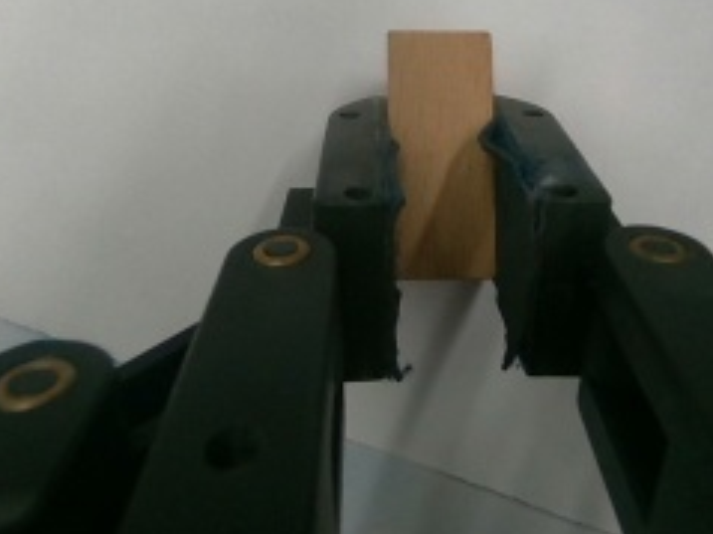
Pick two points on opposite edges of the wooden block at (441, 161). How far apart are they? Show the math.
Actual span ≈ 3.7 cm
Opposite edges: (439, 33), (444, 278)
Span in the image = √((444 − 439)² + (278 − 33)²) = 245 px
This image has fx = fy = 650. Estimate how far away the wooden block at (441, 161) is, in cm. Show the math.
Distance from the camera = focal length × actual span ÷ span in the image = 650 × 3.7 ÷ 245 = 9.8 cm
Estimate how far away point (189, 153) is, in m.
0.111
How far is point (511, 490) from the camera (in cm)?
10.8
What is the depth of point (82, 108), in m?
0.112
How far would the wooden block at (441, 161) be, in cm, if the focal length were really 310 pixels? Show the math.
Distance from the camera = focal length × actual span ÷ span in the image = 310 × 3.7 ÷ 245 = 4.7 cm
